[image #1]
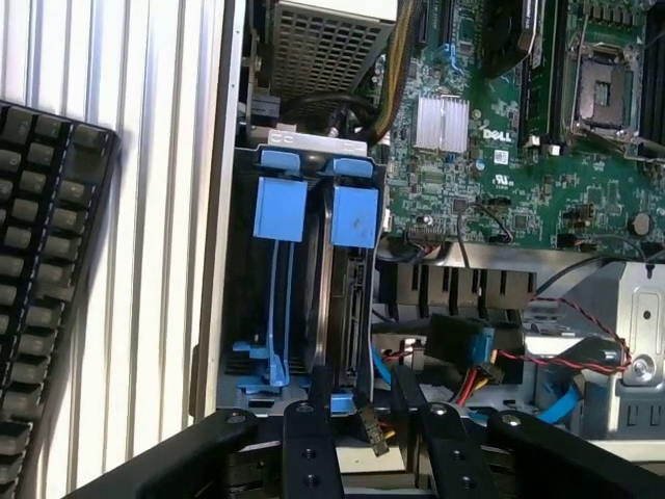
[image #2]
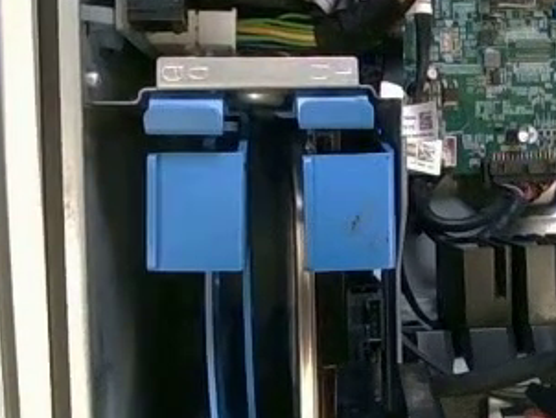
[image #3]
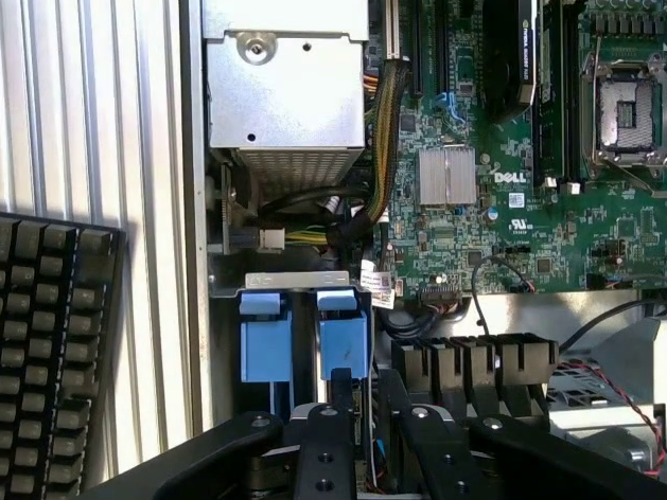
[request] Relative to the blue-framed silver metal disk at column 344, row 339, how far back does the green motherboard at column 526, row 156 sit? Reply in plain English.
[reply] It's 15.1 cm deeper.
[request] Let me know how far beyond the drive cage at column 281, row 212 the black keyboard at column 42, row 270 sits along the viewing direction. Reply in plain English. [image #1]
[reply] Depth difference is 9.5 cm.
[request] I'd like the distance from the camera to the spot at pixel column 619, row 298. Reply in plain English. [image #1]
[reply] Approximately 27.7 cm.
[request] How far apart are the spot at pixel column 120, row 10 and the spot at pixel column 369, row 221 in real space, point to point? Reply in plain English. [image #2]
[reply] They're about 7.6 cm apart.
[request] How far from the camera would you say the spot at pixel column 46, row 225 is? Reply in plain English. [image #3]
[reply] Approximately 29.2 cm.
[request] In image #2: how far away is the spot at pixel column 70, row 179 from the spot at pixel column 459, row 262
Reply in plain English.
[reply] Best guess: 13.2 cm.
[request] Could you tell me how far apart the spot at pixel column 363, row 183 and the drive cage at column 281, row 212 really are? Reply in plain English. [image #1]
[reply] It's about 4.1 cm.
